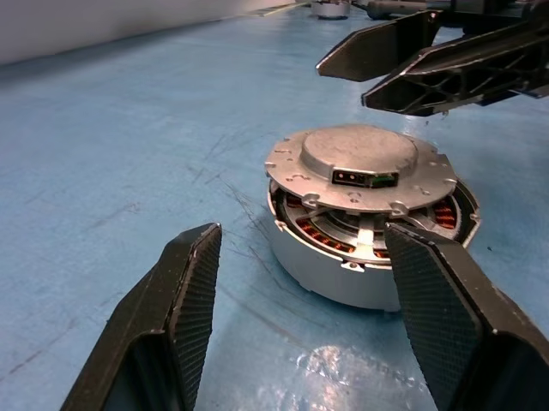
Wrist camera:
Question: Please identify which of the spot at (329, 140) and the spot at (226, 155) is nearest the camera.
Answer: the spot at (329, 140)

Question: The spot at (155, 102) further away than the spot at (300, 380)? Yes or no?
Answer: yes

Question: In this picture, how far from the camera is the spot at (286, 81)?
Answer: 0.395 m

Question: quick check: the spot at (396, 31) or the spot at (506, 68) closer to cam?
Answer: the spot at (506, 68)

